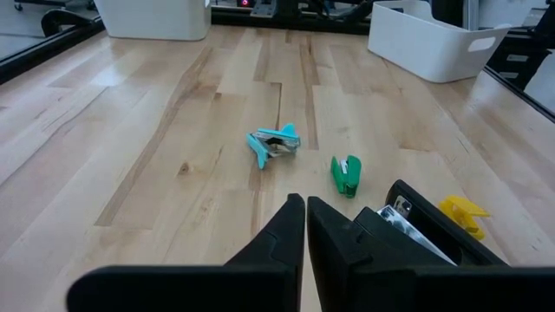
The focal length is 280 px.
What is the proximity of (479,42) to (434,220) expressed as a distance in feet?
1.10

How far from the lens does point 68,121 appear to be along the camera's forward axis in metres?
0.27

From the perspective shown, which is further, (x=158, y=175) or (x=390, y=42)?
(x=390, y=42)

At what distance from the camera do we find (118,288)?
0.03 meters

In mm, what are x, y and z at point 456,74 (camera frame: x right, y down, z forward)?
(258, -122, 406)

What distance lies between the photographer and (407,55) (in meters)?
0.42

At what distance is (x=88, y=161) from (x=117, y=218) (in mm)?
72

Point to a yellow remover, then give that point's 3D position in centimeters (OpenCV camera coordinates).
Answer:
[463, 211], at (13.2, 3.8, 20.1)

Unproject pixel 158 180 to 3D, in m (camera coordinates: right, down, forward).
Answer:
(-0.092, 0.017, 0.212)

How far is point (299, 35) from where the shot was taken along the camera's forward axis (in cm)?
54.4

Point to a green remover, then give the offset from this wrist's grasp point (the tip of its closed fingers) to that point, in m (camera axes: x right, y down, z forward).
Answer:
(347,173), offset (0.043, -0.007, 0.113)

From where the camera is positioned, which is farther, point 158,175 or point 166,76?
point 166,76

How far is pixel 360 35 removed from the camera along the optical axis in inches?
22.96

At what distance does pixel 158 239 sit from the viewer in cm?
17.2

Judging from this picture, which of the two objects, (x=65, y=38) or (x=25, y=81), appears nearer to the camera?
(x=25, y=81)

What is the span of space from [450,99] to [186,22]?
1.334 ft

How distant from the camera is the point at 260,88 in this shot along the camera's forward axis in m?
0.35

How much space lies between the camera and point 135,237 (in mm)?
172

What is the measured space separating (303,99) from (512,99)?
0.956 feet
